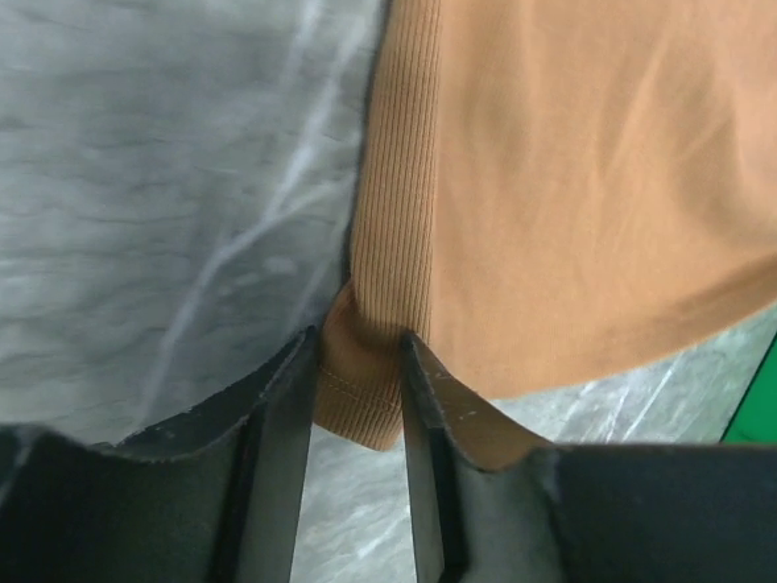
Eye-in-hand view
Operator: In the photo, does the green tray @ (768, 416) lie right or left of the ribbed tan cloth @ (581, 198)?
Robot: Right
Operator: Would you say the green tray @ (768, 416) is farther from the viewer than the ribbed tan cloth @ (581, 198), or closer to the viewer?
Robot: Farther
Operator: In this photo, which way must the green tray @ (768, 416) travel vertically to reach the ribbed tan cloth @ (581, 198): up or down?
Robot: Up
